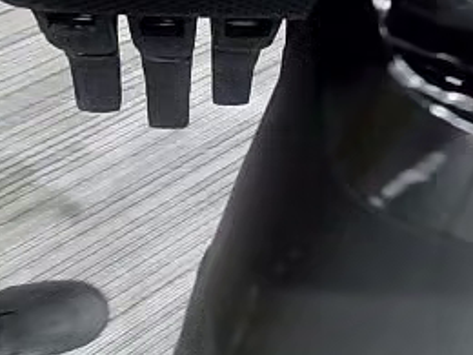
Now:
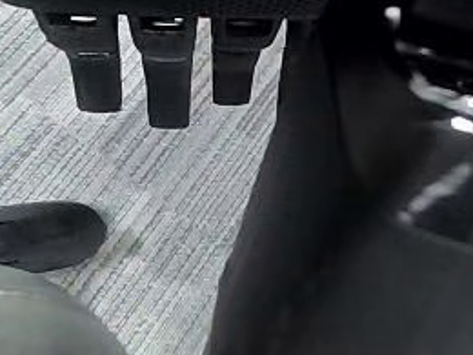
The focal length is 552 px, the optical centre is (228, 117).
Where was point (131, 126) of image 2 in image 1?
hidden
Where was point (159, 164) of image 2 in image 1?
hidden
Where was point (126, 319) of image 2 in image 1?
out of view
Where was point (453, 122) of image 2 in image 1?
moved
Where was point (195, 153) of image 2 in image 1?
hidden
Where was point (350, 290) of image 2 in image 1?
on the gripper
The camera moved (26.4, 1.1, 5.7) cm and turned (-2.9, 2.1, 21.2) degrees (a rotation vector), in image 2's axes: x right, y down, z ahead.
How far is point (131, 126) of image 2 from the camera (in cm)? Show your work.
Same point in image 1: hidden, so can't triangulate
Depth ~ 62.7 cm
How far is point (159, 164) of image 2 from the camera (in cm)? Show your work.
Same point in image 1: hidden, so can't triangulate
Depth ~ 63.0 cm
